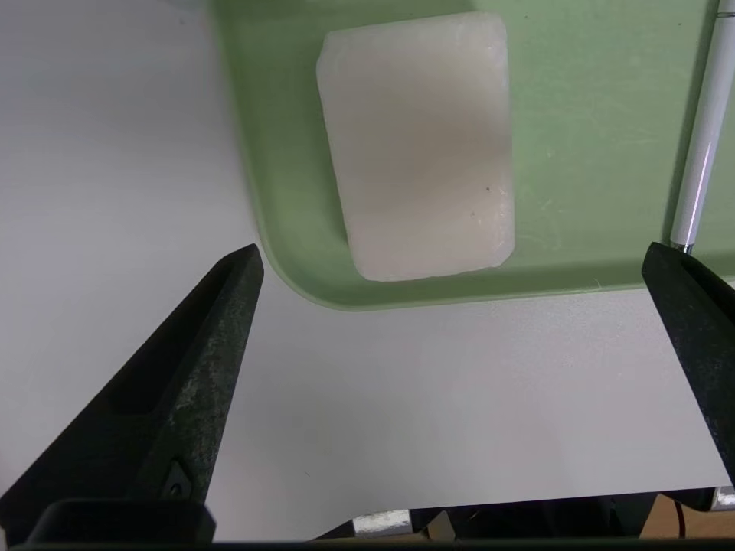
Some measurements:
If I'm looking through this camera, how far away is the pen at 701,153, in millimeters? 173 mm.
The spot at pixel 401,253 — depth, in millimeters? 176 mm.
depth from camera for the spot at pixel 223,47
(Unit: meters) 0.178 m.
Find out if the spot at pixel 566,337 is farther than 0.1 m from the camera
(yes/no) Yes.
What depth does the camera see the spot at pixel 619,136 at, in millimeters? 179 mm.
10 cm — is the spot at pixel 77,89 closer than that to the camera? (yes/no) No.
